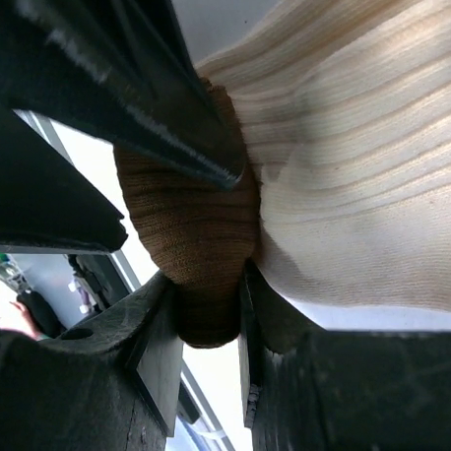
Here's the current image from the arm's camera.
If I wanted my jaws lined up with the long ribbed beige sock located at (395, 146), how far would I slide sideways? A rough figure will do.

5 cm right.

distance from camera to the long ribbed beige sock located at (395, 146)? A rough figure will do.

9 cm.

